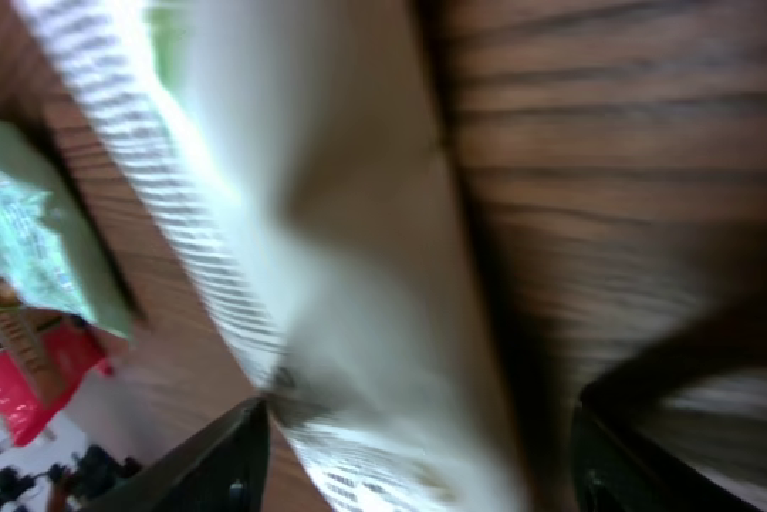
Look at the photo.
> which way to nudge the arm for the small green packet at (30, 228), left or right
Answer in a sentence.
To line up with the small green packet at (30, 228), the gripper must shift left.
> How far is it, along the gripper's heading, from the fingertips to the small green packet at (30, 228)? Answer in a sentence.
The approach-axis offset between the TCP and the small green packet at (30, 228) is 124 mm.
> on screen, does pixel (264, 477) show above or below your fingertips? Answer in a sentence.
Pixel (264, 477) appears below the fingertips in the shot.
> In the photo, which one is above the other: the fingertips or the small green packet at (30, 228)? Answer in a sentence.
The small green packet at (30, 228) appears above the fingertips in the photo.
